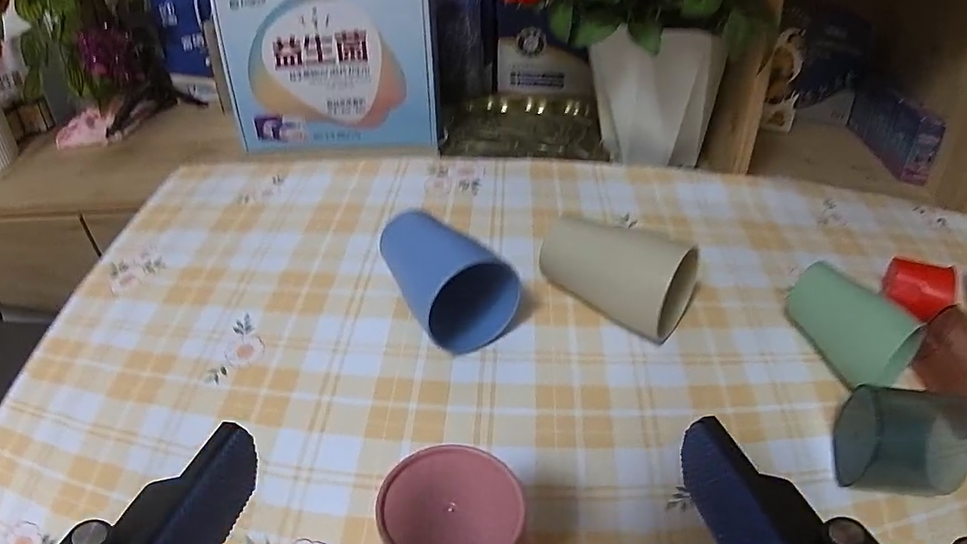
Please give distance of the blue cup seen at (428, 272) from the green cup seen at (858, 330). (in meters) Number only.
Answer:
0.301
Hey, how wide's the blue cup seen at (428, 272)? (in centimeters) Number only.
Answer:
6.1
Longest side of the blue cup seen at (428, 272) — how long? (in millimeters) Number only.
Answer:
117
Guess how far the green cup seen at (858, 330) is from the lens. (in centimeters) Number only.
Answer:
29.1
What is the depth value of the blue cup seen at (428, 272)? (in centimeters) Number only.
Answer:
33.4
